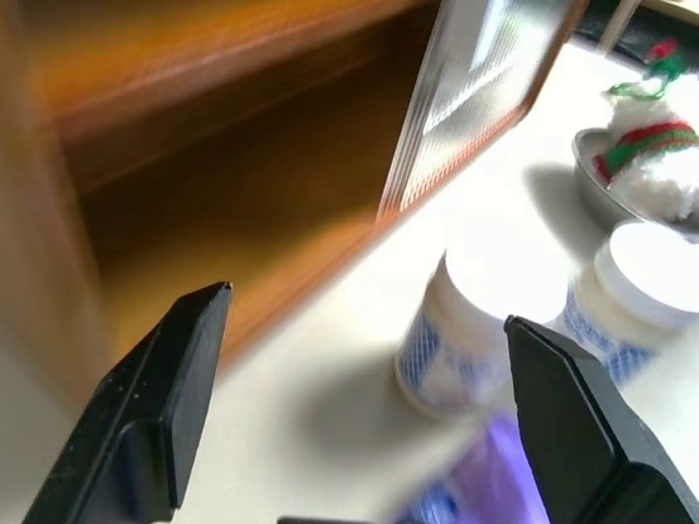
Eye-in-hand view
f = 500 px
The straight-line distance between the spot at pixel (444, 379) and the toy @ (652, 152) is 28.6 centimeters.
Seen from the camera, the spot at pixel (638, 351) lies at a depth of 23.3 centimeters.
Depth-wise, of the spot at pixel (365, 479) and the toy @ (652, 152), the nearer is the spot at pixel (365, 479).
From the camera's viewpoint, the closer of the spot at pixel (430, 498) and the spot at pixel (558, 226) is the spot at pixel (430, 498).
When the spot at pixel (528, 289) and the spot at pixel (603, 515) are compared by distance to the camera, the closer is the spot at pixel (603, 515).
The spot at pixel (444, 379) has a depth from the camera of 22.8 centimeters.
